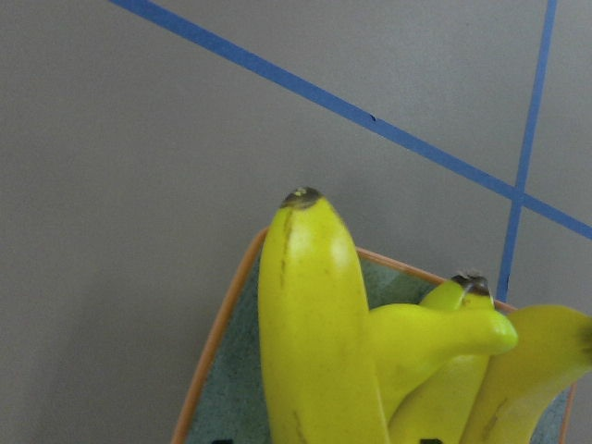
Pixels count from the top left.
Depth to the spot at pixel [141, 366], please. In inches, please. It's 8.2 inches away.
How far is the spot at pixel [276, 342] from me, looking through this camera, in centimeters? The depth is 14.3 centimeters.
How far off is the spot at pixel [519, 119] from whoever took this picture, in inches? It's about 12.9 inches away.
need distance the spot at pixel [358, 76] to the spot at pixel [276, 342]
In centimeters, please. roughly 19.0 centimeters
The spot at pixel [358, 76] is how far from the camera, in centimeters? About 27.1 centimeters from the camera.
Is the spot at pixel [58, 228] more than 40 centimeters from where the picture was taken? no
